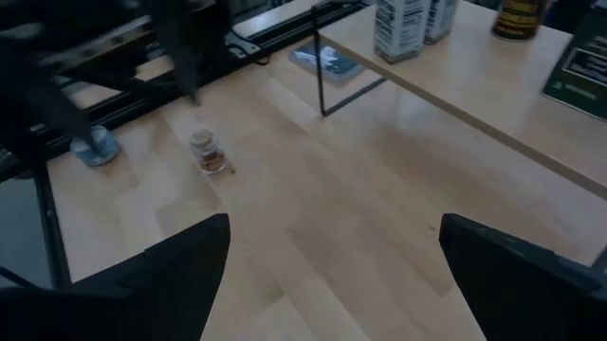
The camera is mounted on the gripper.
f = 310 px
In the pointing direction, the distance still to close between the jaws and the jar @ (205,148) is 0.324 metres.
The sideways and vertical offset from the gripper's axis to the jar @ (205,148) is 0.154 metres to the left and 0.067 metres down.
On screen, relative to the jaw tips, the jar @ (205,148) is higher.
